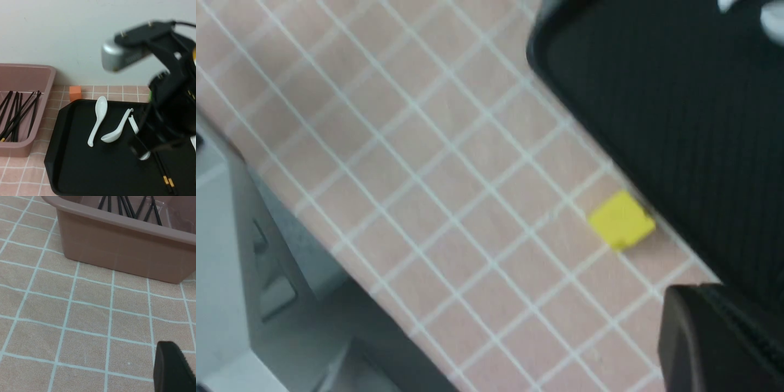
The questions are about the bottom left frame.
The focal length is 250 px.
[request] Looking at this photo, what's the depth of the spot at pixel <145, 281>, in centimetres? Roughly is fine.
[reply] It's roughly 39cm from the lens.
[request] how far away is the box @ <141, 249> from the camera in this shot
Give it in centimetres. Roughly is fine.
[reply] The depth is 33cm.
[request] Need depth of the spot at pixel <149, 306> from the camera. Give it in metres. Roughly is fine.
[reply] 0.36m.
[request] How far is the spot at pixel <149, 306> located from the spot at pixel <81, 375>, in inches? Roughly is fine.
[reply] They're about 6in apart.
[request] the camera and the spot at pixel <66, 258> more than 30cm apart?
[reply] yes
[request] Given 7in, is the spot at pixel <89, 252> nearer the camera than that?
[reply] no
